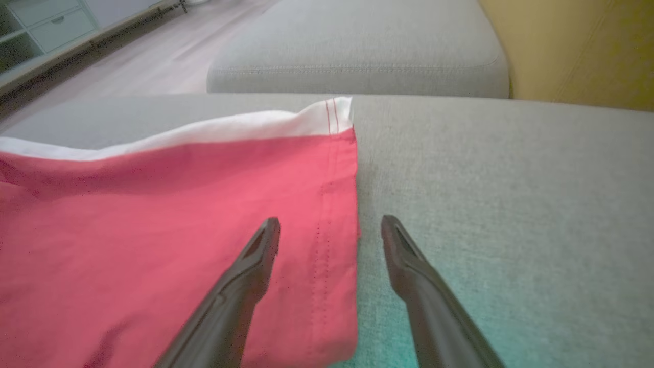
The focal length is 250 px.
The depth of the stitched hem at (336, 204) is 5.1 in.
Along the camera's viewing axis, the surface at (450, 194) is 6.0 in out.
Looking through the camera, the surface at (59, 112) is about 13.9 in away.
The surface at (415, 94) lies at roughly 15.5 in from the camera.
